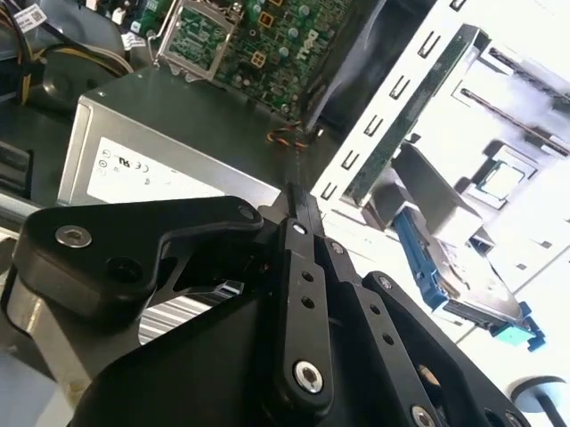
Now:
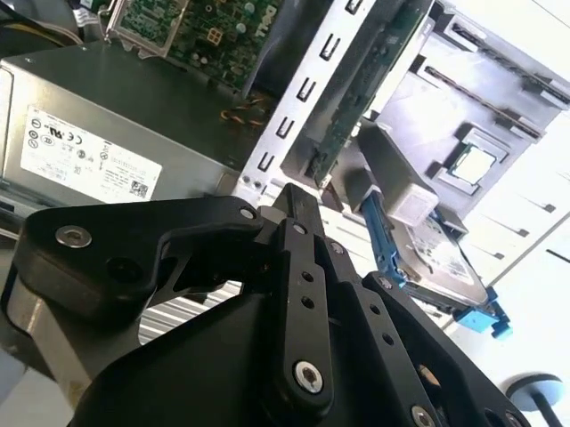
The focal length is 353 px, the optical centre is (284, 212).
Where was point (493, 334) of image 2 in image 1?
[529, 349]
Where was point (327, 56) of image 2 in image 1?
[396, 95]
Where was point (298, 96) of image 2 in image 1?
[365, 132]
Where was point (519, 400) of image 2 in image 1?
[524, 402]
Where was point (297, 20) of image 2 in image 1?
[365, 60]
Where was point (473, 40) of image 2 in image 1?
[508, 63]
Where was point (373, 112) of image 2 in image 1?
[414, 135]
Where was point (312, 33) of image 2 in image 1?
[381, 74]
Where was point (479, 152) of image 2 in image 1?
[508, 168]
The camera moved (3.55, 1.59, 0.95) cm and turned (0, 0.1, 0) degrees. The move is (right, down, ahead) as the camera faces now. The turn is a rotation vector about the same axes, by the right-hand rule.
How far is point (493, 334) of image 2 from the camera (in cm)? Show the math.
Same point in image 1: (529, 349)
Lens distortion: small
With the camera's turn undone = (529, 349) rotated by (0, -0.1, 0) degrees = (528, 349)
Disparity in x = 528 − 493 = 35 px
Pixels from centre = 528 − 284 = 244 px
Depth = (focal length × move right − pixels from centre × move ahead) ÷ disparity = (353 × 3.55 − 244 × 0.95) ÷ 35 = (1253.15 − 231.8) ÷ 35 = 1021.35 ÷ 35 = 29.2 cm
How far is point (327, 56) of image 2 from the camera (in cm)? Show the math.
Same point in image 1: (396, 95)
Lens distortion: small
With the camera's turn undone = (396, 95) rotated by (0, -0.1, 0) degrees = (395, 95)
Disparity in x = 395 − 327 = 68 px
Pixels from centre = 395 − 284 = 111 px
Depth = (focal length × move right − pixels from centre × move ahead) ÷ disparity = (353 × 3.55 − 111 × 0.95) ÷ 68 = (1253.15 − 105.45) ÷ 68 = 1147.7 ÷ 68 = 16.9 cm
